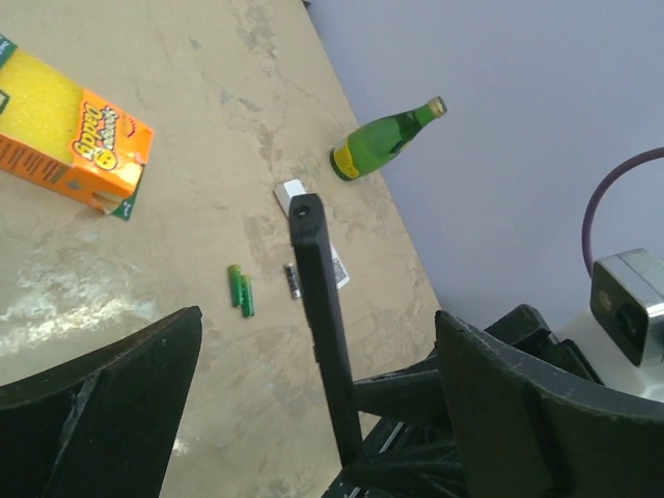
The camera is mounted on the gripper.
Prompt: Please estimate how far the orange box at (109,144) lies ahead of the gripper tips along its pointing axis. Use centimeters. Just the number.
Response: 17.9

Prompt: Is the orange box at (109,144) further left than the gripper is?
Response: Yes.

